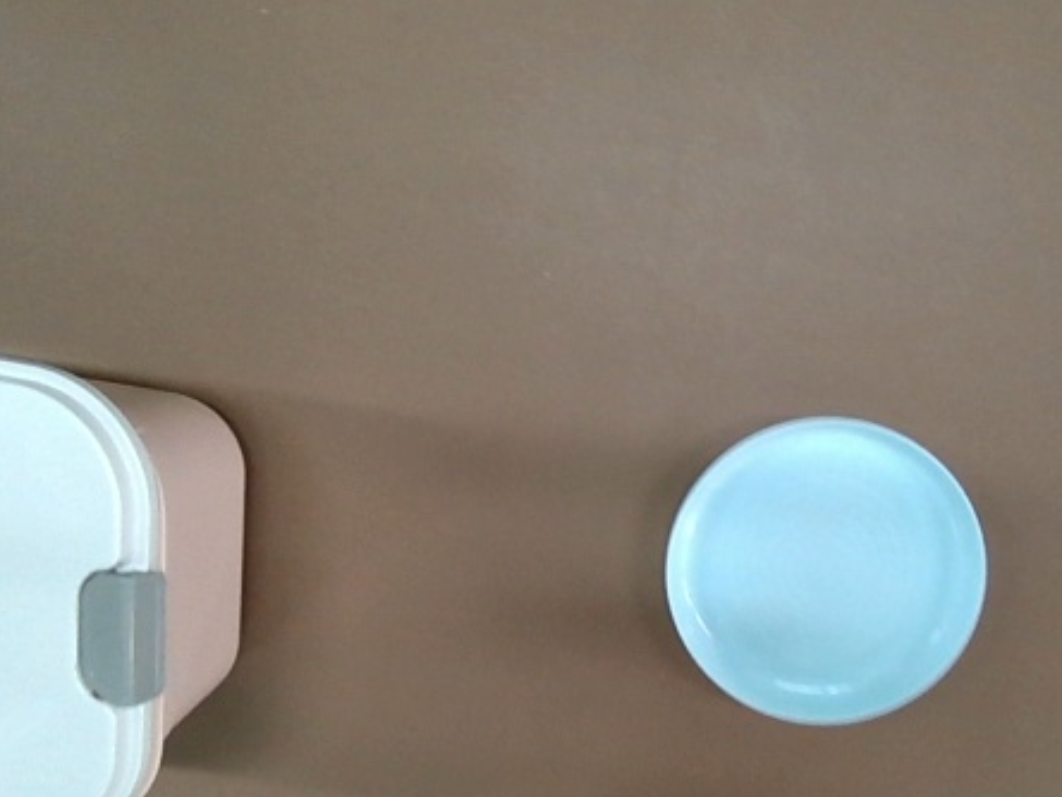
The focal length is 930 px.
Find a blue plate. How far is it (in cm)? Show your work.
Location: (826, 563)
Edge pixels: (666, 572), (984, 572)
Size in pixels = 984 - 666 = 318 px
Real size: about 18.3 cm
Distance from the camera = focal length * real size / size in pixels = 930 * 18.3 / 318 = 53.5 cm
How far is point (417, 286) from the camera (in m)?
0.540
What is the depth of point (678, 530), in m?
0.541
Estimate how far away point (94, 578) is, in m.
0.428
